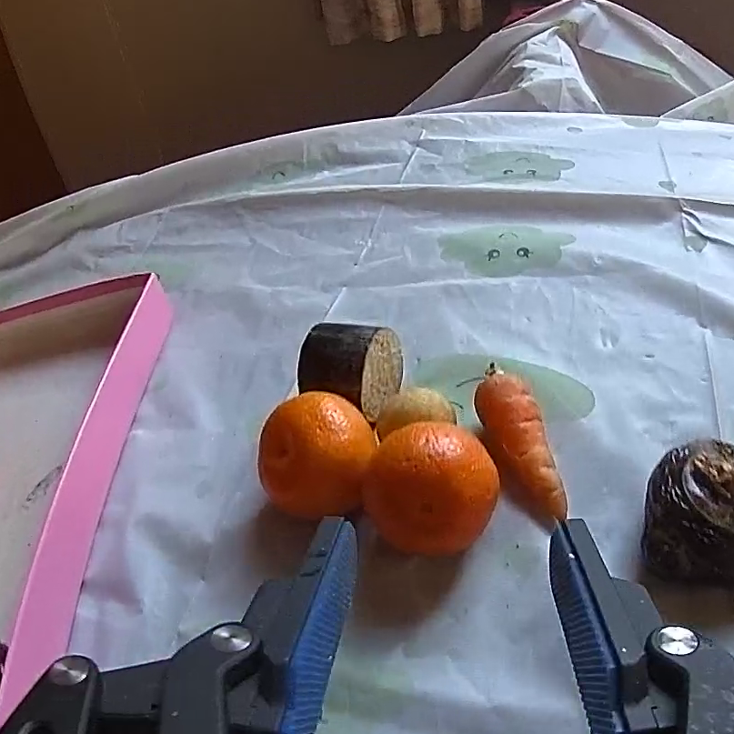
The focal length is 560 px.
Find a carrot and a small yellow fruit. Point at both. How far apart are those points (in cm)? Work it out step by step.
Carrot: at (507, 408), depth ≈ 18.1 cm
Small yellow fruit: at (417, 404), depth ≈ 18.2 cm
Gap across the image ≈ 3.0 cm
Depth gap = 18.2 - 18.1 = 0.1 cm
Straight-line distance = √(gap across the image² + depth gap²) = √(3.0² + 0.1²) = 3.0 cm
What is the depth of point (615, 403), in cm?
19.9
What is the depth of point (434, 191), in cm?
31.8
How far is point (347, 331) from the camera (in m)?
0.195
